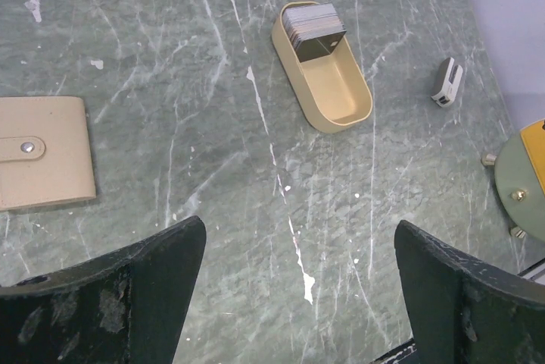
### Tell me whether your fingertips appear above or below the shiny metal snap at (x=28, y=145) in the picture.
Below.

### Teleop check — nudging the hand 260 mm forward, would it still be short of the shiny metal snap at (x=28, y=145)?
No.

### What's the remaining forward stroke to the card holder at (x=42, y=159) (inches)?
4.9 in.

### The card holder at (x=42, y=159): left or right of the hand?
Left.

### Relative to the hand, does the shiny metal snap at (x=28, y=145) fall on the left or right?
Left.

